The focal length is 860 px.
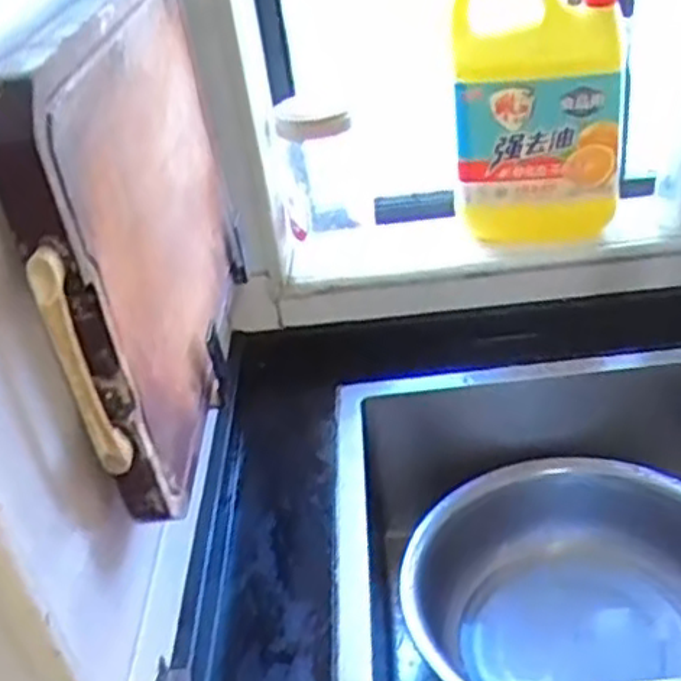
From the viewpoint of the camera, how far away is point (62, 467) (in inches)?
17.67

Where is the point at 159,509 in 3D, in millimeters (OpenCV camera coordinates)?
(-104, 98, 502)

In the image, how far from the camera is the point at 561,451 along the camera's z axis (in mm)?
915

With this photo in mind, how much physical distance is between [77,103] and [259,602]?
406mm

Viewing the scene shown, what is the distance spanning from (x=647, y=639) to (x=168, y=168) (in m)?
0.649

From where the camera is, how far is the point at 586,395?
0.866m

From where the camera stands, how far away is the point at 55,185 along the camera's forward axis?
0.402m

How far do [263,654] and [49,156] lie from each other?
0.400m

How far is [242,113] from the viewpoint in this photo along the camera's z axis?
0.809 m

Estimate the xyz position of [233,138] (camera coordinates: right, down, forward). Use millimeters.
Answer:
(-99, -188, 815)

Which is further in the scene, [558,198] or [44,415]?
[558,198]

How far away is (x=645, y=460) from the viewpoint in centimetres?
87.1

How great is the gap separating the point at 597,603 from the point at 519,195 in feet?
1.431

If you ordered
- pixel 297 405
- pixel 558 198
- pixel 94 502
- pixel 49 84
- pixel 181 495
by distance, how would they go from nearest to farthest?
pixel 49 84 < pixel 94 502 < pixel 181 495 < pixel 558 198 < pixel 297 405

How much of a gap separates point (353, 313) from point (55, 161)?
21.45 inches

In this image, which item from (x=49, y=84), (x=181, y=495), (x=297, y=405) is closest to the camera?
(x=49, y=84)

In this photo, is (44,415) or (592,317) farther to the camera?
(592,317)

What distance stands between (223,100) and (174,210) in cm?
23.7

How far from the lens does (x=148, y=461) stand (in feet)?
1.604

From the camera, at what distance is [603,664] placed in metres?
0.846

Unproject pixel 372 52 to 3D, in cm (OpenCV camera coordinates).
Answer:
(3.4, -29.7, 89.6)

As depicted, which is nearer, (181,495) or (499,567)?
(181,495)

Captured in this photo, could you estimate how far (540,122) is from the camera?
0.824 meters
